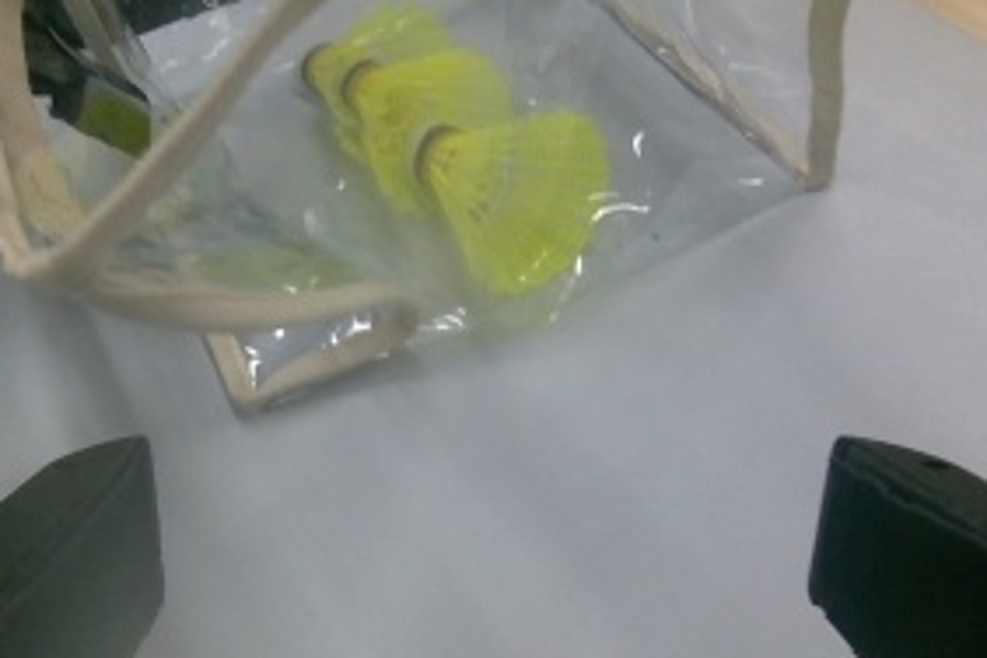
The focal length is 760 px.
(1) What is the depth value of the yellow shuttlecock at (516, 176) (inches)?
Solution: ~11.4 inches.
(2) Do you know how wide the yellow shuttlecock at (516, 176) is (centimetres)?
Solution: ~6.4 centimetres.
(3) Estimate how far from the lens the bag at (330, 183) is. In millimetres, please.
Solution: ~331 millimetres.
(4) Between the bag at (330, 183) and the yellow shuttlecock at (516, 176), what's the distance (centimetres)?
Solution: ~8.7 centimetres.
